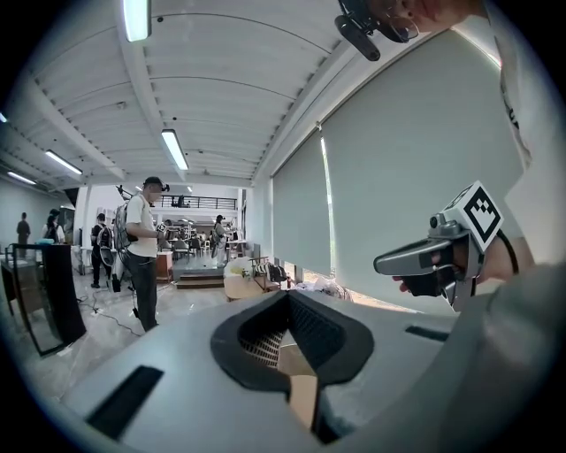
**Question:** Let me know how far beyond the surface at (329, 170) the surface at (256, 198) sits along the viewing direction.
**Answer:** ~2.19 meters

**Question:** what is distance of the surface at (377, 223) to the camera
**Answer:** ~0.93 meters

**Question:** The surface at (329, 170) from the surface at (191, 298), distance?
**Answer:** ~3.17 meters

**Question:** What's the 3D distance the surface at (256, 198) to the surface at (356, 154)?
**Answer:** ~2.92 meters

